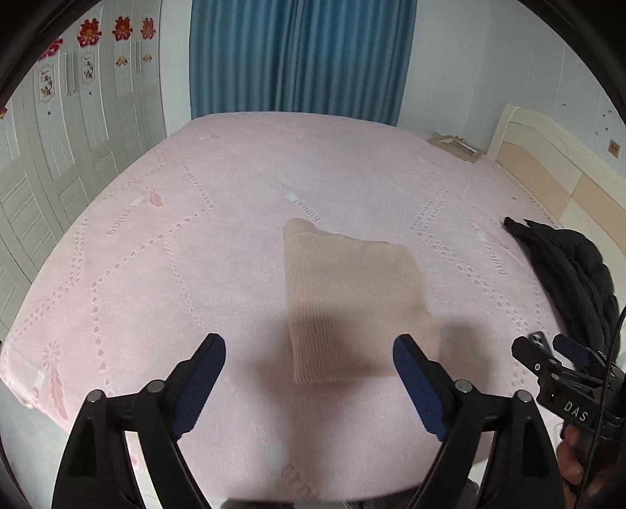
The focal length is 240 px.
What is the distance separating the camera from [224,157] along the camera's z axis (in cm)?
67.4

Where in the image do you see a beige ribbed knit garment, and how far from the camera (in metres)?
(352, 298), 0.347 metres

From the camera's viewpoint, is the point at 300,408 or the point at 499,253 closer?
the point at 300,408

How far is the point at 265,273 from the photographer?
0.37 meters

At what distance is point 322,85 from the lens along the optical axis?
148.5 centimetres

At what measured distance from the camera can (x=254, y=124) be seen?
0.98 meters

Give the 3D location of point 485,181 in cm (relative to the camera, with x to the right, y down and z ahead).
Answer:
(85.8, -43.7, 88.2)

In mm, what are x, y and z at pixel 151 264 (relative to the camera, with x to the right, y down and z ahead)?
(-279, -13, 363)

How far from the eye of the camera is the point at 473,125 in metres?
1.48

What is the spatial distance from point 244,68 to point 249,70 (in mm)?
39

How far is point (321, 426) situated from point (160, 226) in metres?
0.47

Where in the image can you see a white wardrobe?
(59,137)

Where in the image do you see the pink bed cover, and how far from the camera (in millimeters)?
[157, 274], 349 millimeters

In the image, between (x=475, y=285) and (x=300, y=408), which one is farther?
(x=475, y=285)

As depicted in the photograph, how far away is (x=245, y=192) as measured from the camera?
537 mm

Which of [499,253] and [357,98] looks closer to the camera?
[499,253]

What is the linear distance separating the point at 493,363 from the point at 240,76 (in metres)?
2.16

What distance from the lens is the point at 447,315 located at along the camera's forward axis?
343 mm

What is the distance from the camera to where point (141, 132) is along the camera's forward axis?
1352 mm

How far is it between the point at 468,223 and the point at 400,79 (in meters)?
1.65
